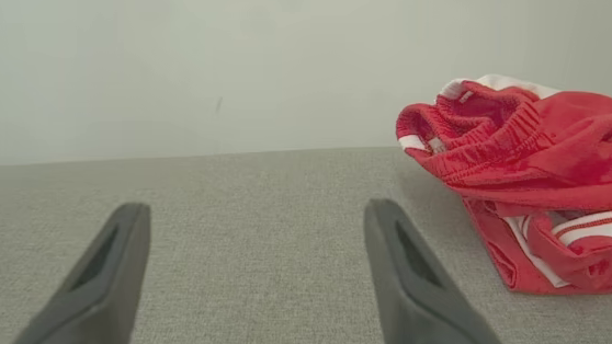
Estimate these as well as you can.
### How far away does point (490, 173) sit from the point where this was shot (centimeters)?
27.9 centimeters.

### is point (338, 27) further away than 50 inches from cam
No.

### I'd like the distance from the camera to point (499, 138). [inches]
11.0 inches.

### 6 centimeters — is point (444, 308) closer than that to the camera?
No.

